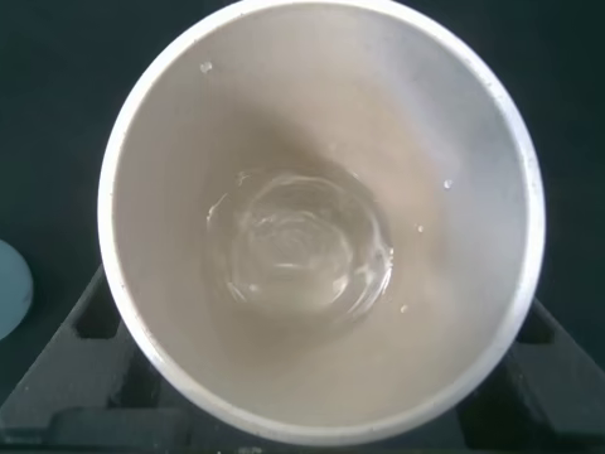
Operator: Along the viewing direction, how far away is the point at (0, 227)?
(1) 35.9 cm (2) 24.4 cm
Robot: 2
Operator: Tell me whether the point at (468, 154) is closer to the camera than the point at (3, 361).
(1) Yes (2) No
Robot: 1
Operator: Depth to the point at (0, 186), please.
(1) 24.8 cm (2) 12.0 cm (3) 5.8 cm
Robot: 1
Operator: How much distance separates the camera from the point at (112, 56)?
(1) 51.9 cm (2) 101.7 cm (3) 26.5 cm (4) 13.5 cm
Robot: 3
Operator: How far is the point at (0, 186) from the point at (591, 322)?
(1) 37.7 cm (2) 72.7 cm
Robot: 1
Operator: depth of the point at (591, 322)
(1) 25.7 cm (2) 8.1 cm (3) 14.4 cm (4) 45.7 cm
Robot: 1
Operator: Depth of the point at (546, 242) from the viewer?
(1) 11.7 cm (2) 26.3 cm (3) 39.5 cm (4) 17.5 cm
Robot: 2
